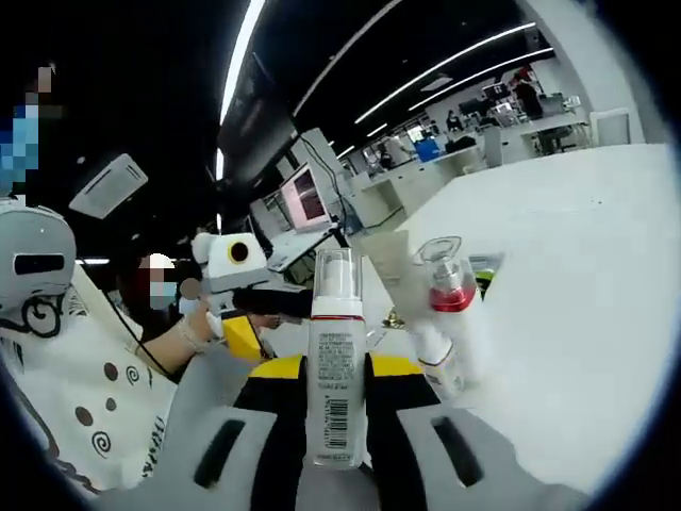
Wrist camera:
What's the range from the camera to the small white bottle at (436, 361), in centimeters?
The depth is 16.0 centimeters.
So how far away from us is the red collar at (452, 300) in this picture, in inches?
6.2 inches from the camera.
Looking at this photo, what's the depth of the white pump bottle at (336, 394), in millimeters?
Its depth is about 92 millimeters.
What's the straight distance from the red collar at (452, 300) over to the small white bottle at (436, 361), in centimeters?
~5.4 centimeters
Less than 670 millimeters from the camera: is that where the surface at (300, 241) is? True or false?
False.
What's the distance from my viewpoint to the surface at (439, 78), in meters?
Close to 3.434 meters.
